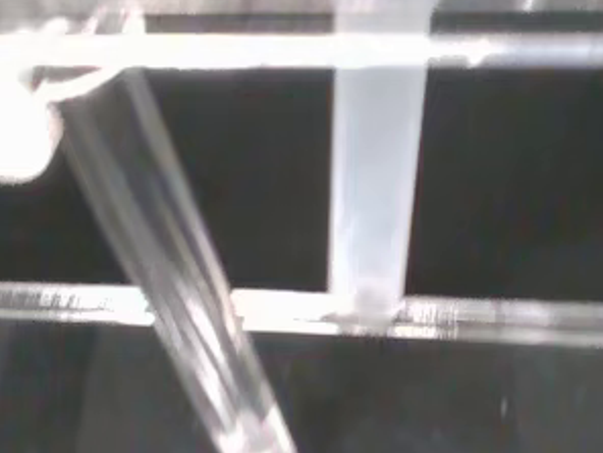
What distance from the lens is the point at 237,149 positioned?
0.362 meters

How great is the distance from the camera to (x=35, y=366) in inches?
12.81

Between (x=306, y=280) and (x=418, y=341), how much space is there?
1.44 inches

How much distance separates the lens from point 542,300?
0.310 metres

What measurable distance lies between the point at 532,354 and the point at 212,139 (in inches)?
4.69

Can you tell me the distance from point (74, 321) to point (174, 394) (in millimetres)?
39

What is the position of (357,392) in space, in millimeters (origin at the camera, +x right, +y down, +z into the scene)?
(14, 41, 304)

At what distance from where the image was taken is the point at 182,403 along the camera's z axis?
0.310 meters

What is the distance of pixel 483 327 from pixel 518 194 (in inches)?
1.73

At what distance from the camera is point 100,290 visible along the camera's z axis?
33.7cm

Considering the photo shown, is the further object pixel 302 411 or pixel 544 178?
pixel 544 178

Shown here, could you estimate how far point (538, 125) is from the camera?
348 mm

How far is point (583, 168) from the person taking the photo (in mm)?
335

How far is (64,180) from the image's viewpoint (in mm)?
365

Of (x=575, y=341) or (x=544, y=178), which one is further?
(x=544, y=178)

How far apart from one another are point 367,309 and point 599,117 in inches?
3.47

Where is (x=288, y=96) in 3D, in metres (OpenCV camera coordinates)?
(-0.004, -0.038, 0.371)

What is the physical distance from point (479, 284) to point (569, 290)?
2.3 centimetres

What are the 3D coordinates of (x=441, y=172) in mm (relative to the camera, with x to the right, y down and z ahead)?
(39, -15, 344)

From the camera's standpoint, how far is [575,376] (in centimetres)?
29.6
